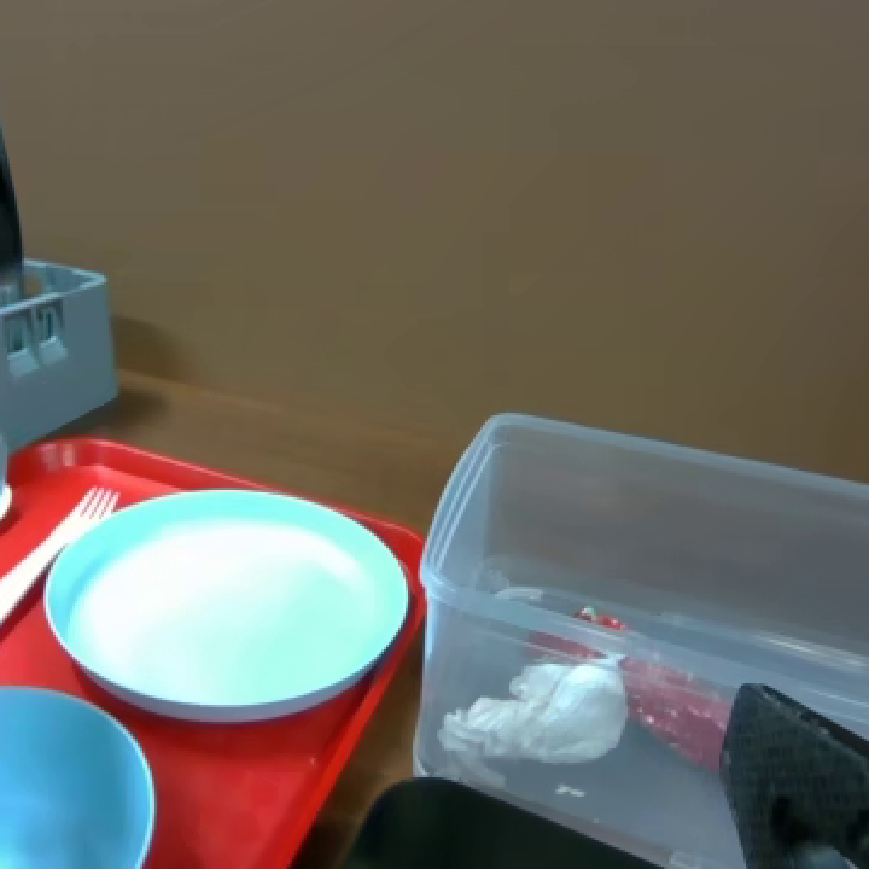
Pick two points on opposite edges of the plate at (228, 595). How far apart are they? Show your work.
Real span ≈ 17.8 cm
Edge pixels: (47, 605), (406, 605)
Span in pixels = 406 - 47 = 359 px
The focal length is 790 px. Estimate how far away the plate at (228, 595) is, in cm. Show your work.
Distance = focal length · real span / span in pixels = 790 · 17.8 / 359 = 39.2 cm
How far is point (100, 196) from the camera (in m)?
0.676
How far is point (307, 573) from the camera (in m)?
0.443
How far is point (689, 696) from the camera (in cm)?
25.5
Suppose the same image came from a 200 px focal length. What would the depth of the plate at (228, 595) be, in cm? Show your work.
Distance = focal length · real span / span in pixels = 200 · 17.8 / 359 = 9.9 cm
